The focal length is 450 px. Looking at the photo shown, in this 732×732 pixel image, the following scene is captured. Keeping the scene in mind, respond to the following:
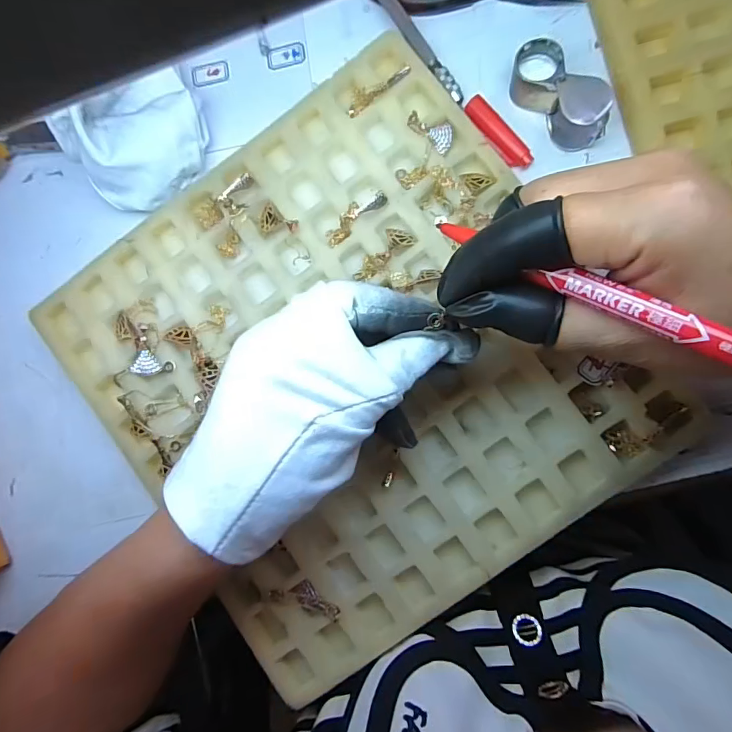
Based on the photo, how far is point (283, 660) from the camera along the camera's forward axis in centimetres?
24.0

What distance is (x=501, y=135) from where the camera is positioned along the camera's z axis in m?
0.243

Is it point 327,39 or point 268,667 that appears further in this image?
point 327,39

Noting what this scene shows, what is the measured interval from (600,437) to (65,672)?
26.5cm

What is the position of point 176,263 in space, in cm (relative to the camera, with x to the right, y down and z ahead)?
(-10.6, -5.7, 25.3)

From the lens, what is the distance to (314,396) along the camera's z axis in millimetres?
160

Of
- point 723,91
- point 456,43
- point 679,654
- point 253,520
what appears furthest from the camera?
point 456,43

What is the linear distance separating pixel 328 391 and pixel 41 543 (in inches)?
9.52

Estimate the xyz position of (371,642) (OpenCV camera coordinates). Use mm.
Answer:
(3, 141, 231)

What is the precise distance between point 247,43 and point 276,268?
14.4cm

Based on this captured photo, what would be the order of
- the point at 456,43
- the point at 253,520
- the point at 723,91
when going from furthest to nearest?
the point at 456,43 > the point at 723,91 > the point at 253,520

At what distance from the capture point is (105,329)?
0.832ft

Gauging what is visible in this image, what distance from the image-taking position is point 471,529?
9.04 inches

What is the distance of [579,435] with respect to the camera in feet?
0.735

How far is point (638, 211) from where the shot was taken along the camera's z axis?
124 millimetres

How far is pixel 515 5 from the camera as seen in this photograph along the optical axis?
253mm

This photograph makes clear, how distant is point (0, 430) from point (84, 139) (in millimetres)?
182

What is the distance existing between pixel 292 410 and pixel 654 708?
0.189 m

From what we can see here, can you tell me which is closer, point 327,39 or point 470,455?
point 470,455

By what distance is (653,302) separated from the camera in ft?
0.434

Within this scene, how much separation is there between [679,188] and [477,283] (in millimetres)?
60

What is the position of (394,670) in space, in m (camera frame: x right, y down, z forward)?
(0.013, 0.140, 0.208)

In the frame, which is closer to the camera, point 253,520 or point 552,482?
point 253,520
